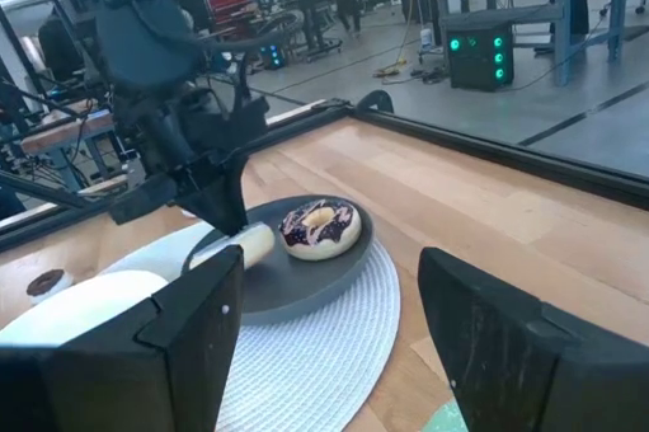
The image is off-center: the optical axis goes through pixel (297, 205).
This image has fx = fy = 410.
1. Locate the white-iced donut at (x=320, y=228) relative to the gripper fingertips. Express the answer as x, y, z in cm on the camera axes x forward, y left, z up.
(28.2, -1.3, -0.6)
